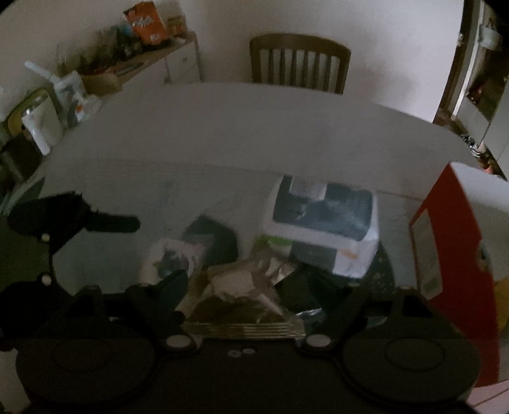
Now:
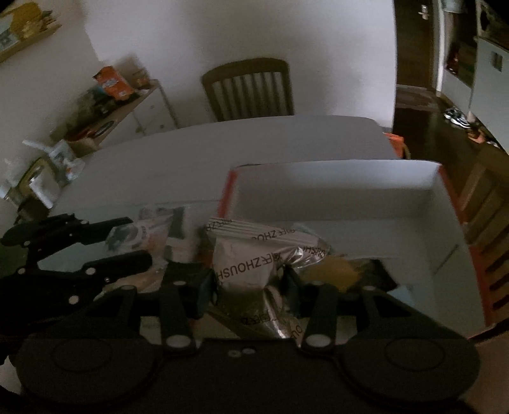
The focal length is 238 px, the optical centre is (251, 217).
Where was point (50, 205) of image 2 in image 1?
[46, 151]
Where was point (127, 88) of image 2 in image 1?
[162, 31]
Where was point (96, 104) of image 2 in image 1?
[118, 44]
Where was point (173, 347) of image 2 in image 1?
on the gripper
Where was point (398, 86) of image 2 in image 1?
hidden
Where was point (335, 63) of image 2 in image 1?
[391, 67]
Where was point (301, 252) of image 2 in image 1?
moved
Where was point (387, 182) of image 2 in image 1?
out of view
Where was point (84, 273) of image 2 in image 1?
on the gripper
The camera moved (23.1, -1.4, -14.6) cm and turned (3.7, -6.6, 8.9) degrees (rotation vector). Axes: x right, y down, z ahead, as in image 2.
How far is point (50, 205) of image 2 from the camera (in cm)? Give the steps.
In image 1: (46, 151)
Lens distortion: too large to triangulate
Estimated depth ≈ 58.8 cm
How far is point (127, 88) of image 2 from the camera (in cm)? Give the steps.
In image 1: (162, 31)
Lens distortion: too large to triangulate
Estimated depth ≈ 95.5 cm
